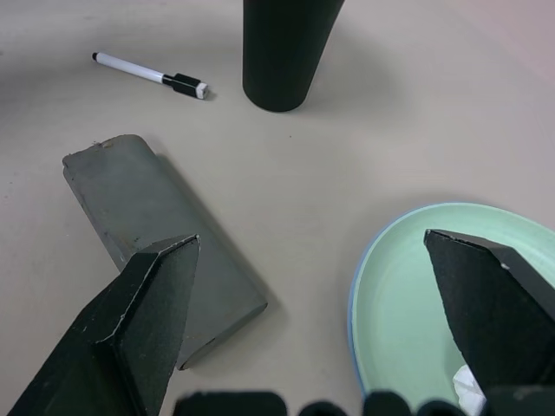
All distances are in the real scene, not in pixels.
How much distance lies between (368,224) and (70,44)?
320mm

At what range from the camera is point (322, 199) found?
0.863 ft

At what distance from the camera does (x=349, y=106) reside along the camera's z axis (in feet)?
1.055

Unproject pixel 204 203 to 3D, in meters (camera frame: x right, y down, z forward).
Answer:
(-0.050, -0.003, 0.251)

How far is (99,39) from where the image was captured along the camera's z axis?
1.089ft

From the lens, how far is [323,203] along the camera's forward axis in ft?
0.859

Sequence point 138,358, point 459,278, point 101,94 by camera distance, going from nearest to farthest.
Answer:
point 138,358 < point 459,278 < point 101,94

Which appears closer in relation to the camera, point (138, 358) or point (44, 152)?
point (138, 358)

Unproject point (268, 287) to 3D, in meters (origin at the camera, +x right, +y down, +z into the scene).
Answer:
(-0.002, 0.052, 0.222)

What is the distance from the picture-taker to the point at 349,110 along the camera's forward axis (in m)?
0.319

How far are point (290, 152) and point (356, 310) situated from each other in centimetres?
14.0

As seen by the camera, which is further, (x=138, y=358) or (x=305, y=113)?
(x=305, y=113)

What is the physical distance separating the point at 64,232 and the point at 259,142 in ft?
0.519

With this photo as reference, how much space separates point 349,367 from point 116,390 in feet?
0.559

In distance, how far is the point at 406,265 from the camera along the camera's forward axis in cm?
23.0

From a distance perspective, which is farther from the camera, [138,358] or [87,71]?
[87,71]

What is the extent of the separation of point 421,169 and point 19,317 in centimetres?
30.7

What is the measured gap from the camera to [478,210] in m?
0.250

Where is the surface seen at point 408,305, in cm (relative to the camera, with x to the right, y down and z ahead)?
(8.6, 6.2, 21.7)

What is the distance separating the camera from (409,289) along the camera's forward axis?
222 millimetres

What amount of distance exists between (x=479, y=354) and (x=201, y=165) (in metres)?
0.225

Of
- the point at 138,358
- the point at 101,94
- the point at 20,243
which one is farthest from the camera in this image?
the point at 101,94

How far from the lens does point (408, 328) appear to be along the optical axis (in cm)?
21.0
